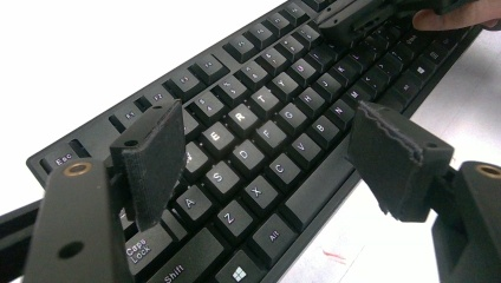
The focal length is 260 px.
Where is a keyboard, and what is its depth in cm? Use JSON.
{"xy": [269, 89], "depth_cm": 16.4}
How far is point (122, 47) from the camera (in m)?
0.185
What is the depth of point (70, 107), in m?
0.159
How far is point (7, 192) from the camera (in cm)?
13.4
